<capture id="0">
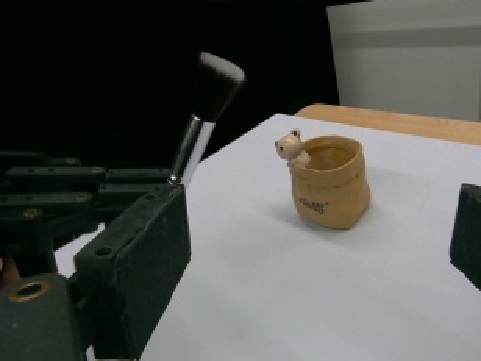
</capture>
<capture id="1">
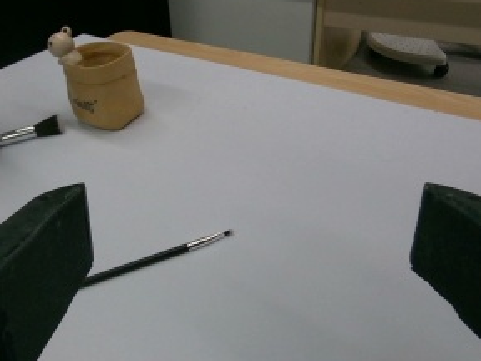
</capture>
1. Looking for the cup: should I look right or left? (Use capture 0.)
right
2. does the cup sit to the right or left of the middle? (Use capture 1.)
left
